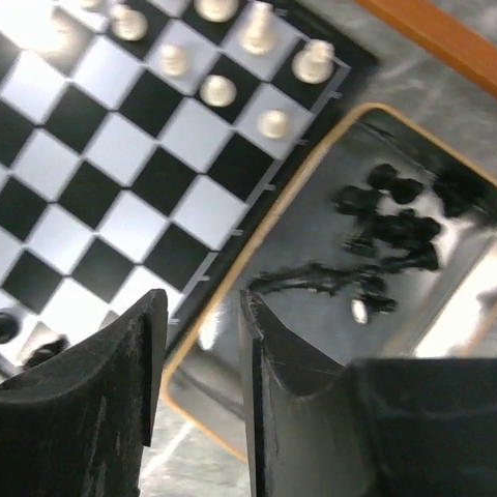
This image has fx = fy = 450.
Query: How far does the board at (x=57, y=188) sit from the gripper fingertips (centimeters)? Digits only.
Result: 15.6
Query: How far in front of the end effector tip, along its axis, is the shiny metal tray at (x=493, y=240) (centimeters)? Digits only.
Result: 9.1
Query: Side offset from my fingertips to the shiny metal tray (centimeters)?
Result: right 16.7
